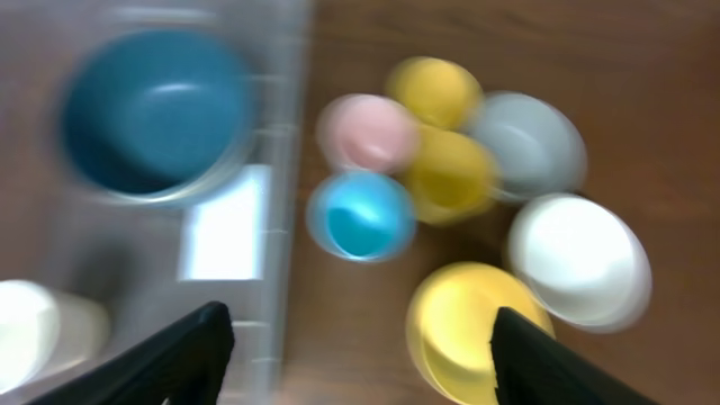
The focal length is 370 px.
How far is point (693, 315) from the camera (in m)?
0.373
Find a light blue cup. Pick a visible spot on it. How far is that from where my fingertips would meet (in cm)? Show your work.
Where the fingertips would meet: pixel (355, 335), depth ≈ 9.5 cm
Light blue cup: pixel (361, 217), depth ≈ 33.8 cm
Ahead = object depth - fingertip depth = 33.8 - 9.5 = 24.3 cm
Right of the fingertips ≈ 0.5 cm
Down from the fingertips ≈ -1.9 cm
Total distance = √(ahead² + right² + down²) = √(24.3² + 0.5² + (-1.9)²) = 24.4 cm
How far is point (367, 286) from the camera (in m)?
0.370
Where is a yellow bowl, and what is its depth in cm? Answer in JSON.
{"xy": [433, 86], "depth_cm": 37.2}
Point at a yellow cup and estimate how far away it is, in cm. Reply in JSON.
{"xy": [461, 296], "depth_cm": 36.8}
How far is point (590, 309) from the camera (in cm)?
34.9
